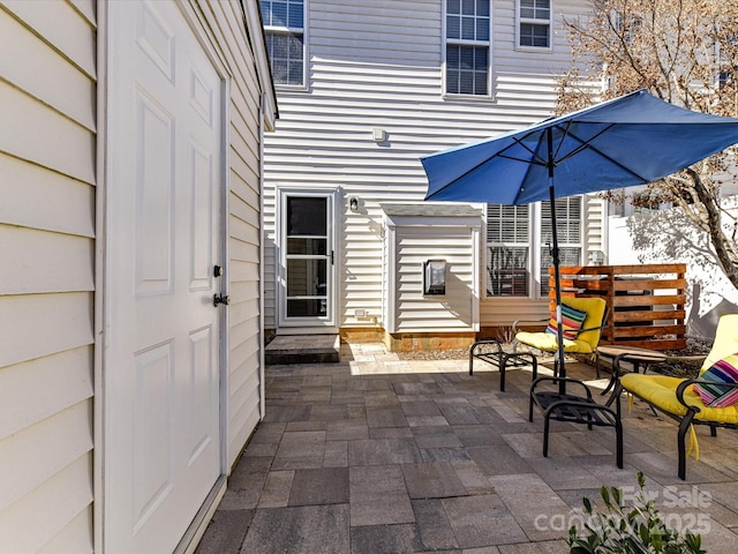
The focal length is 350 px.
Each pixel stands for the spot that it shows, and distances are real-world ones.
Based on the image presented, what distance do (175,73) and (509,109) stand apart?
5611 mm

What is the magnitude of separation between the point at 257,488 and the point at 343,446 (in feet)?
2.16

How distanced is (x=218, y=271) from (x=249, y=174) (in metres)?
1.06

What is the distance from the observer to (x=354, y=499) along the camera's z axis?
6.31 feet

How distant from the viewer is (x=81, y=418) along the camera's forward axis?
1.01 m

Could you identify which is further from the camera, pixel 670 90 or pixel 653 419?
pixel 670 90

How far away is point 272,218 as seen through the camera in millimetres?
5418

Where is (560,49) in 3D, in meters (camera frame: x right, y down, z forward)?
(3.16, -3.75, 5.82)

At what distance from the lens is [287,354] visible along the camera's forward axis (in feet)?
15.1

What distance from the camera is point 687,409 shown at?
2.13m

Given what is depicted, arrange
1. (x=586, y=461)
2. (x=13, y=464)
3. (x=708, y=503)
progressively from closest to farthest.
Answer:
(x=13, y=464) < (x=708, y=503) < (x=586, y=461)

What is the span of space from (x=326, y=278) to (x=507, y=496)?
4048 millimetres

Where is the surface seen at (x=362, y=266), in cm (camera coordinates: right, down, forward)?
(-10, -17, 555)

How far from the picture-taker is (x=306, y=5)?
5.36 m

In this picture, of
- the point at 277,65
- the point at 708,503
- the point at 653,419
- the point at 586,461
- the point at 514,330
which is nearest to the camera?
the point at 708,503

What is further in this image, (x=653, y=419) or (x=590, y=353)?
(x=590, y=353)

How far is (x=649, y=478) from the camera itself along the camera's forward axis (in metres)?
2.11

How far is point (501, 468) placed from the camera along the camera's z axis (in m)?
2.21

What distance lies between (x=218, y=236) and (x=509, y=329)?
4.96 meters

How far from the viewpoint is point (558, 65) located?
230 inches

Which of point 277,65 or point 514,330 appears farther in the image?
point 277,65

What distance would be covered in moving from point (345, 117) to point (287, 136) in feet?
3.14

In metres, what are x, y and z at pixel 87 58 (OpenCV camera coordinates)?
(-0.83, -0.64, 1.04)
